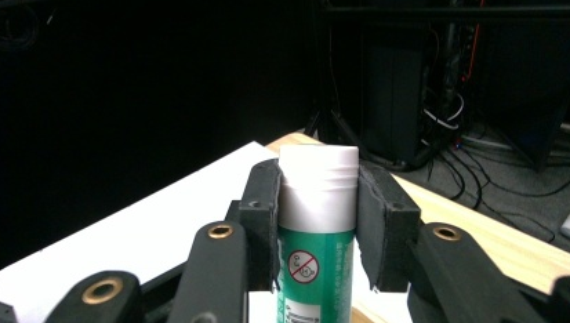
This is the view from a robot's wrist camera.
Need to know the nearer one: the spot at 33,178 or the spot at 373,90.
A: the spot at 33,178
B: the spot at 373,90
A
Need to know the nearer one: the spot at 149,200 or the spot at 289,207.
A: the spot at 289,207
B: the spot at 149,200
A
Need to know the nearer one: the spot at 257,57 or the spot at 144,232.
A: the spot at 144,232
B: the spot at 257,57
A
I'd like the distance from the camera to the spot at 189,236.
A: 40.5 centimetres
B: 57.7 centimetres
A
